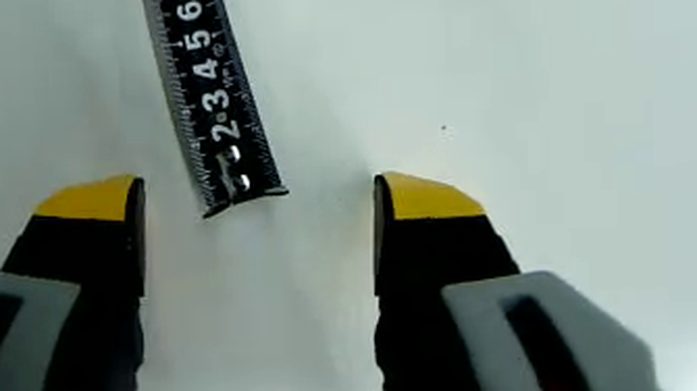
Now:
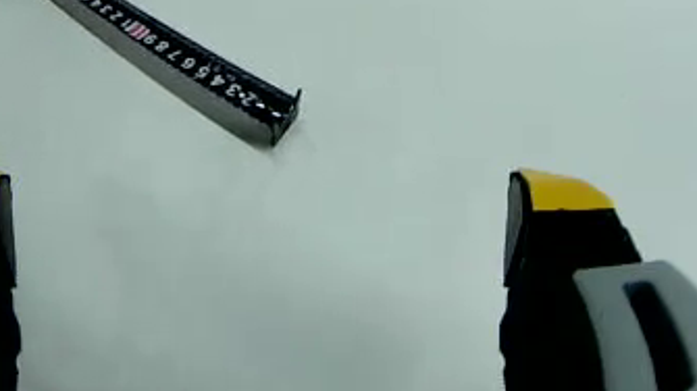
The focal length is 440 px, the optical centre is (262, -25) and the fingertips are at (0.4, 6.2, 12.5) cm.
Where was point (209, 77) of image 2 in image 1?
[188, 21]
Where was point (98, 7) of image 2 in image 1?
out of view
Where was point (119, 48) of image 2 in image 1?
out of view
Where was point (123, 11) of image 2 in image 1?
out of view
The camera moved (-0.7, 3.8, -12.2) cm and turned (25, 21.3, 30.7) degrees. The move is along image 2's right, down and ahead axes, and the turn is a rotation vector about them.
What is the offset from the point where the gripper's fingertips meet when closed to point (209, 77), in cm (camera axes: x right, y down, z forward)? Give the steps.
In image 1: (188, 21)
Lens distortion: small
Corrected for the turn = (188, 21) rotated by (-25, -21.3, -30.7) degrees = (83, 355)
Shift in y = 355 − 77 = 278 px
Pixels from centre = 355 − (-25) = 380 px
Depth = (focal length × move down − pixels from centre × move ahead) / shift = (440 × 3.8 − 380 × (-12.2)) / 278 = (1672 − (-4636)) / 278 = 6308 / 278 = 22.7 cm
Right of the camera ≈ -2.8 cm
Down from the camera ≈ 5.4 cm
Offset = (right, down, depth) − fingertips = (-2.8, 5.4, 22.7) − (0.4, 6.2, 12.5) = (-3.2, -0.8, 10.2) cm
Would the fingertips close on that exact spot? no
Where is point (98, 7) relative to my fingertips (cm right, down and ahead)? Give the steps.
In image 1: out of view, so can't triangulate
Depth ≈ 26.1 cm
Right of the camera ≈ -10.2 cm
Down from the camera ≈ 2.0 cm
Offset = (right, down, depth) − fingertips = (-10.2, 2.0, 26.1) − (0.4, 6.2, 12.5) = (-10.6, -4.2, 13.6) cm
Would the fingertips close on that exact spot? no
